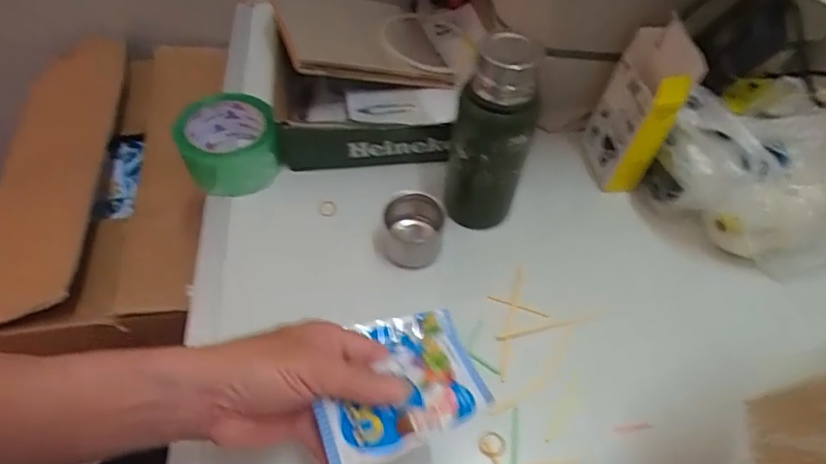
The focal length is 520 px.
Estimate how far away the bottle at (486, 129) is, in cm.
49.9
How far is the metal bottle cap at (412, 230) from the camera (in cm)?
50.9
